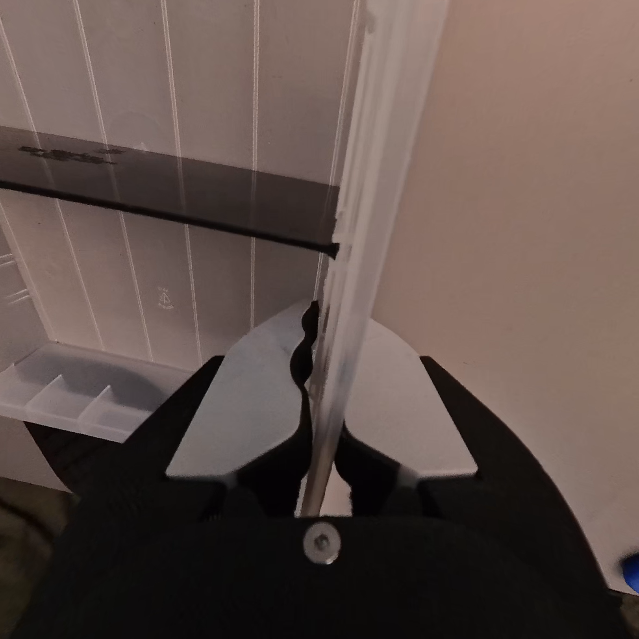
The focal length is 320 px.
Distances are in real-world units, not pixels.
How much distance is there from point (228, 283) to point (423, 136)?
0.117 metres

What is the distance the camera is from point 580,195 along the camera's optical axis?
0.126 metres

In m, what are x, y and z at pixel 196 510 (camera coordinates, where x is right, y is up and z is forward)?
(-0.023, -0.035, 0.059)

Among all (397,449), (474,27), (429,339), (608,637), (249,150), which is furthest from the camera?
(429,339)

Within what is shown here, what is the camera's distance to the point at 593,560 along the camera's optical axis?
0.165ft

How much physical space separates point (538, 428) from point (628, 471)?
7.1cm

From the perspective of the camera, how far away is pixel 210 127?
0.136m

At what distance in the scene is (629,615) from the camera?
1.623m

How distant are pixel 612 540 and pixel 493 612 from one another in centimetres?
38.8

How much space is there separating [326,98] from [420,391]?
114 mm

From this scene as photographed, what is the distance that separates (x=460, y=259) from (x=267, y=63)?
0.113 m

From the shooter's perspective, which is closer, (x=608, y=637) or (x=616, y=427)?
(x=608, y=637)

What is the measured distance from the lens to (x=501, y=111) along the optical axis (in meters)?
0.116

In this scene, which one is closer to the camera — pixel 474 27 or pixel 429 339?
pixel 474 27

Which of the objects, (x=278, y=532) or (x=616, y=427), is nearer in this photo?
(x=278, y=532)

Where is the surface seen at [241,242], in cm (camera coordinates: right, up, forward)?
(-3.9, 3.9, 16.2)

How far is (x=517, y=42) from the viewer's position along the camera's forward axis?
4.18 inches

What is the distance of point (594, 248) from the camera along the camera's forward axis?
0.443 feet

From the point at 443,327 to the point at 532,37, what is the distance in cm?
11.7

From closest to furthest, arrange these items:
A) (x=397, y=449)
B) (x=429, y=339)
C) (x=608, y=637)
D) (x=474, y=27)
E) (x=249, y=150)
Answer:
(x=608, y=637)
(x=397, y=449)
(x=474, y=27)
(x=249, y=150)
(x=429, y=339)

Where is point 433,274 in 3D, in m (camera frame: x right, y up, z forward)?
(0.056, 0.022, 0.154)

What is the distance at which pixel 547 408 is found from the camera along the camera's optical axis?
0.184 metres

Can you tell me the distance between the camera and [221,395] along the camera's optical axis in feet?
0.274
